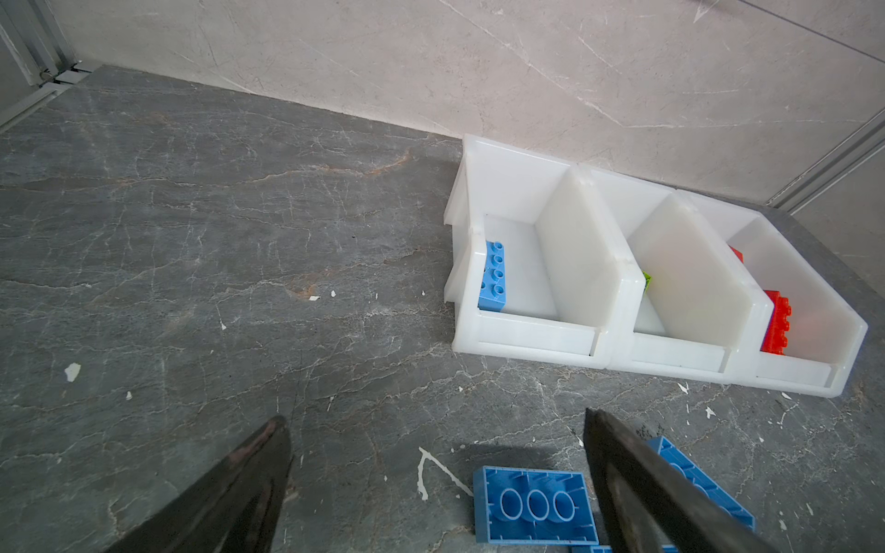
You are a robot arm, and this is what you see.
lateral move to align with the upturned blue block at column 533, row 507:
5.3cm to the right
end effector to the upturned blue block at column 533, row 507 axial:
3.6cm
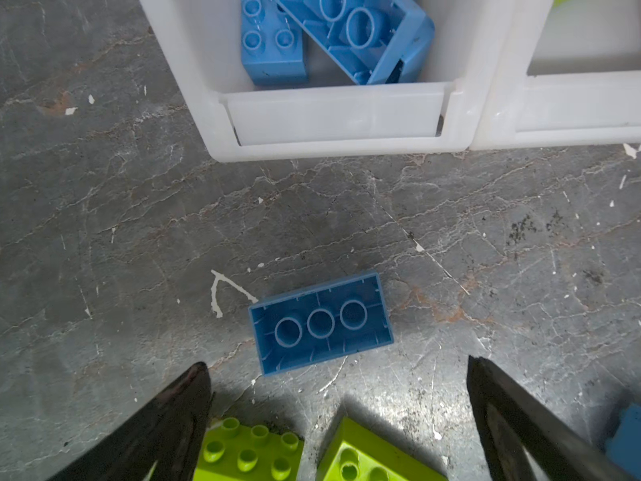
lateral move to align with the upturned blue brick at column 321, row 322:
0.9cm to the left
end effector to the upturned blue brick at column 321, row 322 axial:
3.6cm
